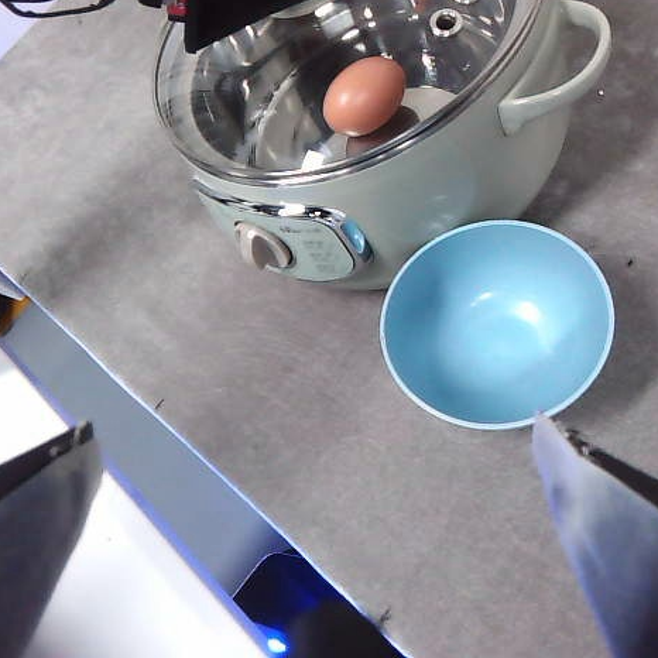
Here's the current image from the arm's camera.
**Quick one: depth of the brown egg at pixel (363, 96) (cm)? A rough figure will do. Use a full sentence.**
Along the camera's viewing axis, the brown egg at pixel (363, 96) is 41cm out.

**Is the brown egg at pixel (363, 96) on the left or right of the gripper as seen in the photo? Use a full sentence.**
From the hand's current position, the brown egg at pixel (363, 96) is to the right.

